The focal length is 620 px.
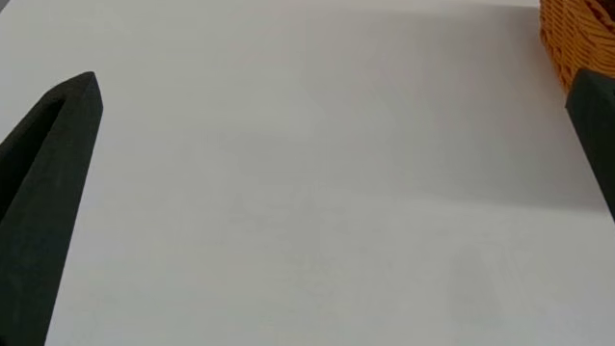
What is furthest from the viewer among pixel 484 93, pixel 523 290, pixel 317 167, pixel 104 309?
pixel 484 93

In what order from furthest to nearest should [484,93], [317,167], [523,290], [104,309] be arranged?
[484,93], [317,167], [523,290], [104,309]

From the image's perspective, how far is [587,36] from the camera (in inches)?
14.77

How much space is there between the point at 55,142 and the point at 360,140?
1.042 feet

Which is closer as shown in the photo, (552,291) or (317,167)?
(552,291)

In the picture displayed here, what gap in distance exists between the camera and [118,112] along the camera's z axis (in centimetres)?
40.1

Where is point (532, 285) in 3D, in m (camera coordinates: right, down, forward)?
(0.120, 0.060, 0.341)

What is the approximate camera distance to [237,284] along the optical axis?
324 mm

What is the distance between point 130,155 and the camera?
1.238 feet

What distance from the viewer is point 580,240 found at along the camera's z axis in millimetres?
365

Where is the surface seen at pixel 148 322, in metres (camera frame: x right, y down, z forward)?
(-0.077, 0.071, 0.306)

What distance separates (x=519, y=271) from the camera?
0.35 meters

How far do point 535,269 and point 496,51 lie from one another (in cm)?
20.8

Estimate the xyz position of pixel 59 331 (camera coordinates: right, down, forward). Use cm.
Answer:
(-11.7, 7.4, 29.8)

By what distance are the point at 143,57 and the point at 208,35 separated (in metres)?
0.06

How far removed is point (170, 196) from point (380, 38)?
22.3cm

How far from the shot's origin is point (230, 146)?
390 millimetres

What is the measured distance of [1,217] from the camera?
89 mm

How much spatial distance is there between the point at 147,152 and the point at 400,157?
158 mm

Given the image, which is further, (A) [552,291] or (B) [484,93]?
(B) [484,93]

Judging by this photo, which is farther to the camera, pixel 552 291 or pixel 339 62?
pixel 339 62

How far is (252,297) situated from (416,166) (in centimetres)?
13.9

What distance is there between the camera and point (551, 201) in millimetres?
384
